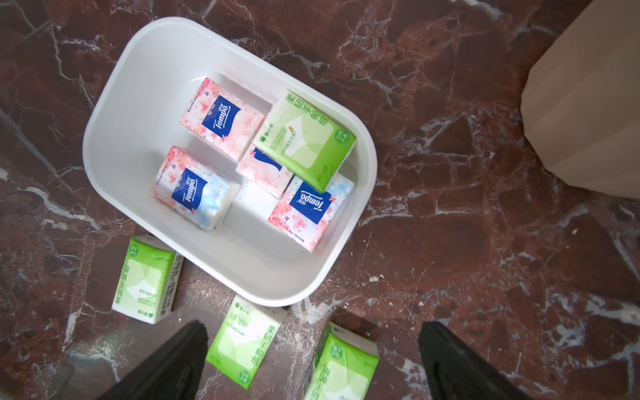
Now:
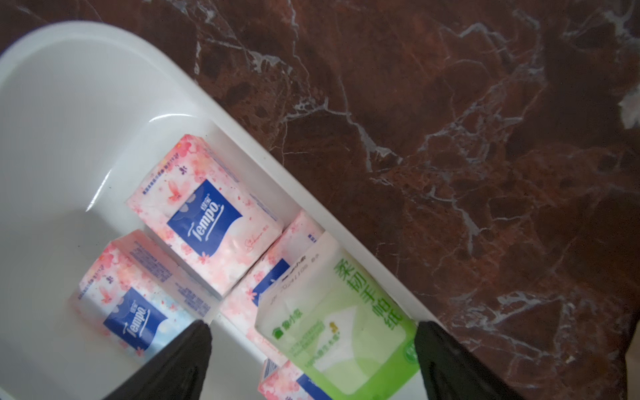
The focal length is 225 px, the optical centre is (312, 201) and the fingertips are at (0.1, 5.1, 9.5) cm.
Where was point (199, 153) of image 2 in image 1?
[214, 84]
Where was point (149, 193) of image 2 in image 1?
[191, 110]
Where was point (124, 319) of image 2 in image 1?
[183, 190]
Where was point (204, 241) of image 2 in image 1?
[222, 128]
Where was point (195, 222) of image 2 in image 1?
[216, 119]
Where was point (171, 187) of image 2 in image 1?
[202, 103]
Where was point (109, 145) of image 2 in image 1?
[166, 103]
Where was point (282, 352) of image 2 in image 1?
[267, 149]
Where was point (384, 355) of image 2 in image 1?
[323, 140]
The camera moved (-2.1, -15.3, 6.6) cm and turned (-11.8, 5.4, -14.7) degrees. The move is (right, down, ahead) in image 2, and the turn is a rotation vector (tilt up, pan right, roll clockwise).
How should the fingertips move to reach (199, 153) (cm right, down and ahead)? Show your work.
Match in image 1: (214, 84)
Lens distortion: small, but non-square pixels can throw off triangulation
Depth by eye ≈ 12.3 cm
Right of the camera ≈ -6.2 cm
Down from the camera ≈ -2.4 cm
Offset = (right, down, depth) − fingertips = (-6.2, -2.4, 12.3) − (0.1, 5.1, 9.5) = (-6.3, -7.5, 2.8) cm
Would the fingertips close on that exact spot? no
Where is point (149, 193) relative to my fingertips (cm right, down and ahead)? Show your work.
Match in image 1: (191, 110)
Lens distortion: small
Corrected for the turn = (191, 110) rotated by (11.8, -5.4, 14.7) degrees = (183, 5)
Disparity in y = 5 − 193 = -188 px
Pixels from centre = 5 − 201 = -196 px
Depth = (focal length × move down − pixels from centre × move ahead) ÷ disparity = (225 × (-15.3) − (-196) × 6.6) ÷ (-188) = (-3442.5 − (-1293.6)) ÷ (-188) = -2148.9 ÷ (-188) = 11.4 cm
Right of the camera = (x − centre x) × depth ÷ focal length = (149 − 312) × 11.4 ÷ 225 = -8.3 cm
Down from the camera = (y − centre y) × depth ÷ focal length = (193 − 201) × 11.4 ÷ 225 = -0.4 cm
Offset = (right, down, depth) − fingertips = (-8.3, -0.4, 11.4) − (0.1, 5.1, 9.5) = (-8.4, -5.5, 1.9) cm
Would the fingertips close on that exact spot? no
